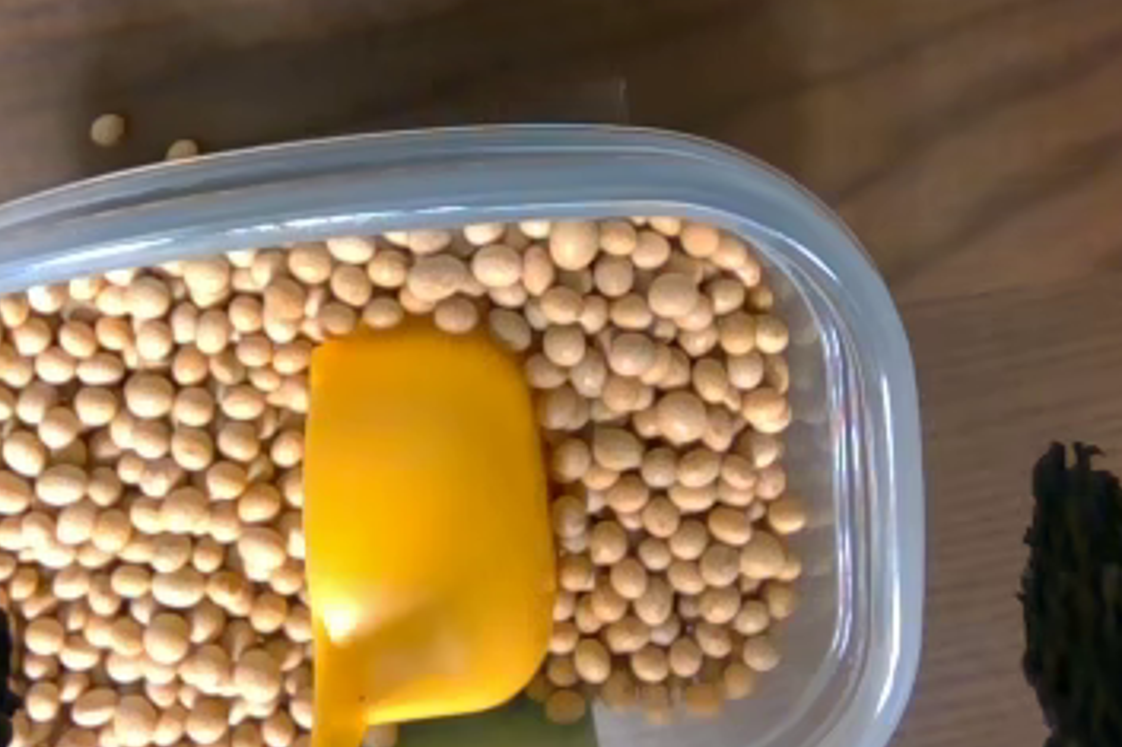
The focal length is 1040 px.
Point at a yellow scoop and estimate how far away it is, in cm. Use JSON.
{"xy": [430, 535], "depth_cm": 15.5}
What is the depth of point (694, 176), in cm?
14.5
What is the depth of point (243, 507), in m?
0.17
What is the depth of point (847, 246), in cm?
14.1
